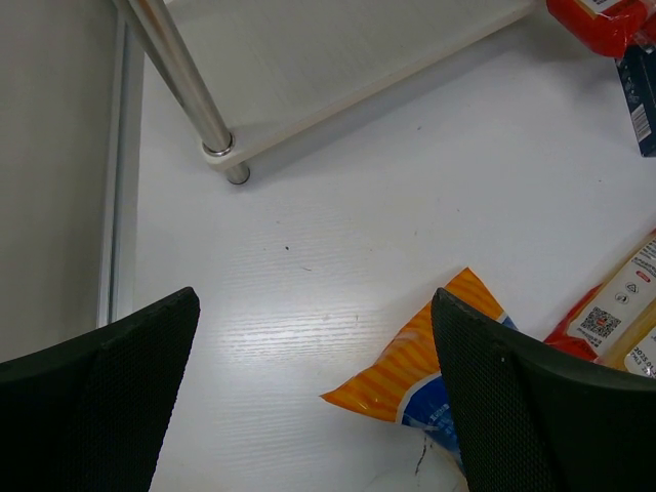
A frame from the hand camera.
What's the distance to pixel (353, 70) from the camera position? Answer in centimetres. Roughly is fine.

around 39 centimetres

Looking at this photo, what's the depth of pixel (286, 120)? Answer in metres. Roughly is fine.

around 0.37 metres

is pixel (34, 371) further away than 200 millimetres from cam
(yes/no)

no

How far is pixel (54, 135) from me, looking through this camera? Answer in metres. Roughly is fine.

around 0.42 metres

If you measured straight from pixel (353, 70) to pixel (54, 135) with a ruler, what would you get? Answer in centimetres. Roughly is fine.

around 32 centimetres

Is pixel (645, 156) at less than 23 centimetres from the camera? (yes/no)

no

